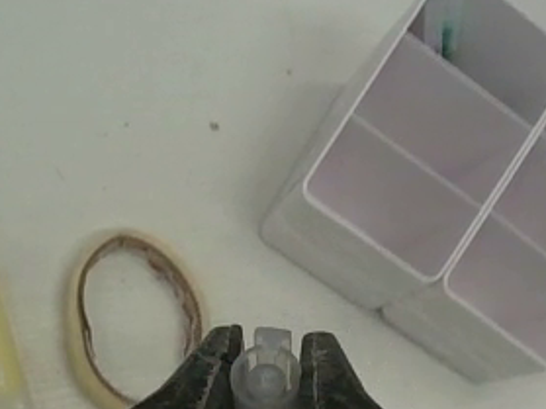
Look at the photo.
Q1. Estimate the distance from the camera to the point at (126, 79).
1. 8.8 inches
2. 1.9 inches
3. 4.1 inches
4. 19.0 inches
A1. 4

Q2. Am I right that the point at (241, 85) is closer to the camera than the point at (308, 198), or not?
1. Yes
2. No
A2. 2

Q3. Where along the depth axis is the point at (124, 124), counting from the camera?
1. 34.8 inches
2. 122.6 inches
3. 65.3 inches
4. 18.5 inches
A3. 4

